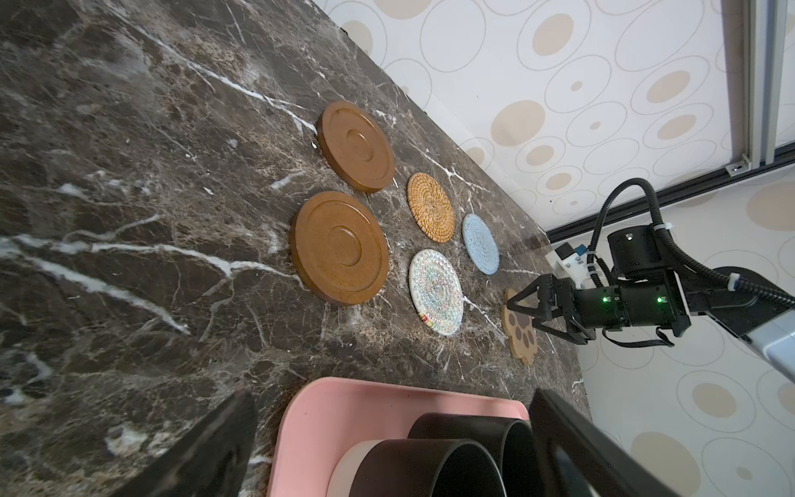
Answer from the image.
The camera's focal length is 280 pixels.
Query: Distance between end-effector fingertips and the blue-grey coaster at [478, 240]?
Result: 429 mm
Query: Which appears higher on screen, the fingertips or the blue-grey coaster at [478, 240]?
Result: the blue-grey coaster at [478, 240]
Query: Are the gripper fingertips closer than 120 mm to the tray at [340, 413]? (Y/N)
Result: N
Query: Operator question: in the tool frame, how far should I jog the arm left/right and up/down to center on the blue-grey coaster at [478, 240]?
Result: right 155 mm, down 121 mm
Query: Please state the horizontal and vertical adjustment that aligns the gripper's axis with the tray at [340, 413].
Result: left 42 mm, down 127 mm
